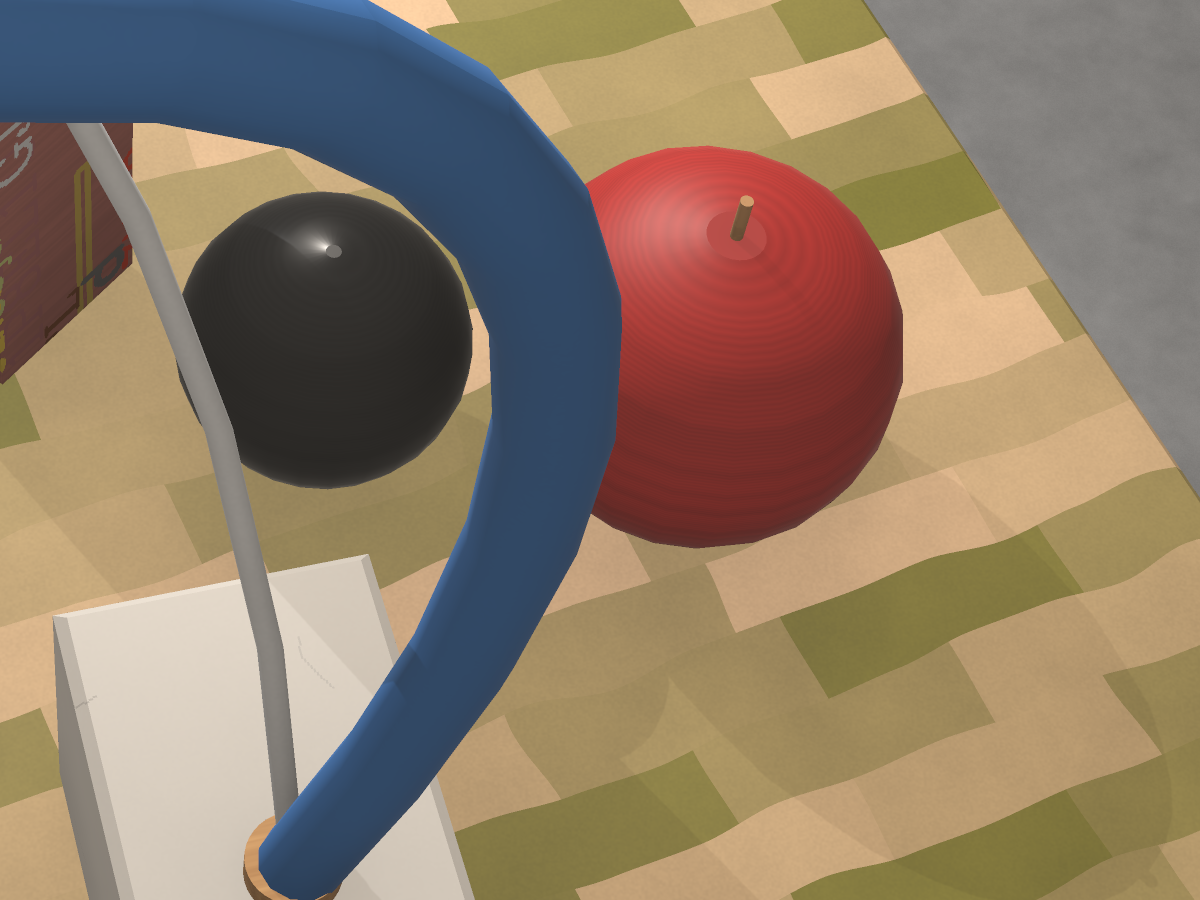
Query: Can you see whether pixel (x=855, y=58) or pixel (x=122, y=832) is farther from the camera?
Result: pixel (x=855, y=58)
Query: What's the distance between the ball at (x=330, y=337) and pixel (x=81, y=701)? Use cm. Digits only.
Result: 9.0
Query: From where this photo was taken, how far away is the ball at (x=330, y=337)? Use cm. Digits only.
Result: 49.5
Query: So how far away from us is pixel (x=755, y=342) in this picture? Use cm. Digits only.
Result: 49.0
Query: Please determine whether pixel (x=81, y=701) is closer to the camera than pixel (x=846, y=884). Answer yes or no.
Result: yes
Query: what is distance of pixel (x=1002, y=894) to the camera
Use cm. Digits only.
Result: 51.2
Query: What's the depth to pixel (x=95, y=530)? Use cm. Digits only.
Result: 52.6
